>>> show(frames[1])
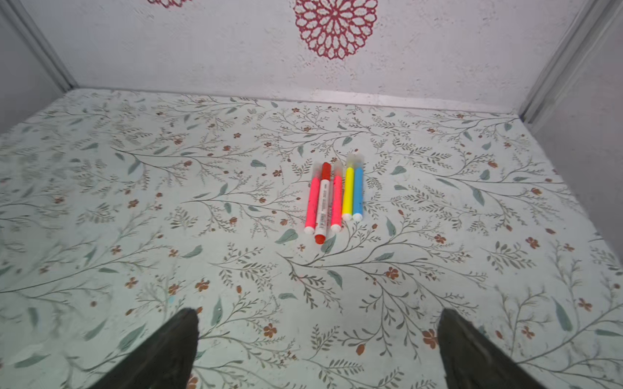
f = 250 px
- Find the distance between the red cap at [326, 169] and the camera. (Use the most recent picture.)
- 16.6 inches
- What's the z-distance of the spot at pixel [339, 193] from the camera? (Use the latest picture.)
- 15.4 inches
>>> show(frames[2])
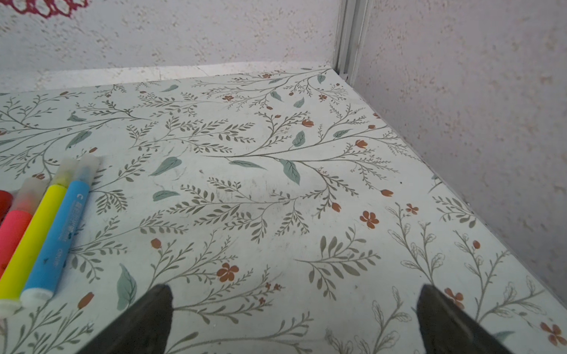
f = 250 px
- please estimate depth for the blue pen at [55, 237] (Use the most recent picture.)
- 7.8 inches
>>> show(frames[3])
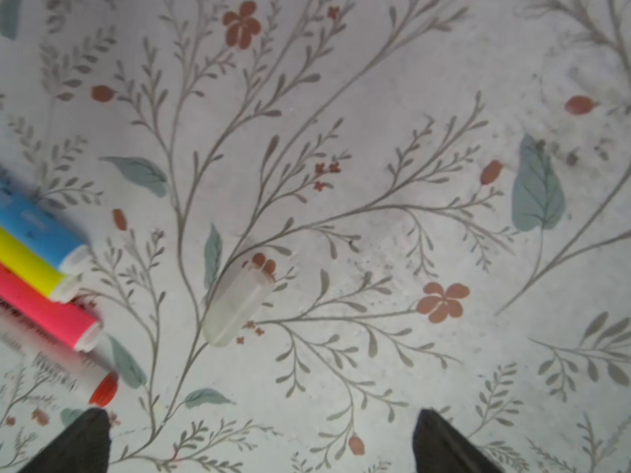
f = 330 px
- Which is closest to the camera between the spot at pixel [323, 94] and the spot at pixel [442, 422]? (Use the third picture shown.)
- The spot at pixel [442, 422]
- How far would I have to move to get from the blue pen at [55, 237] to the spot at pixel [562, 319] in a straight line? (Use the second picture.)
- 14.5 inches
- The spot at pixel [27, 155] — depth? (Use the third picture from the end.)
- 19.4 inches
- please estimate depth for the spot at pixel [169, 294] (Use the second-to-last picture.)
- 3.9 inches
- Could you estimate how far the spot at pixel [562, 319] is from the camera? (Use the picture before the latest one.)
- 6.9 inches
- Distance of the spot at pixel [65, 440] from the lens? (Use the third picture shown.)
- 2.7 inches
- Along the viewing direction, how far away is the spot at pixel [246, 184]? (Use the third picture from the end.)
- 16.9 inches
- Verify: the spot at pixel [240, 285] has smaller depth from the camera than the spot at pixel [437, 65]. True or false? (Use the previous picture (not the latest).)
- True
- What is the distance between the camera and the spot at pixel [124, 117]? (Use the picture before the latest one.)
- 12.9 inches
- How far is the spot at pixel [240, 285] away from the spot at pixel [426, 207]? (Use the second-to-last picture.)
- 7.1 inches
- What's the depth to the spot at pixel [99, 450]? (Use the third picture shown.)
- 3.2 inches
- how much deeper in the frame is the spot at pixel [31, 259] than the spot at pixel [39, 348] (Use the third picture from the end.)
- 2.6 inches
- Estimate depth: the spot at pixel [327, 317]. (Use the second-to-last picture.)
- 6.9 inches
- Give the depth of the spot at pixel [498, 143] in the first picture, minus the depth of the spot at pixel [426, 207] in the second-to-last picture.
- 9.1 inches
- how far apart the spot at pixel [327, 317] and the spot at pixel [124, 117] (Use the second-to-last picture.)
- 12.6 inches
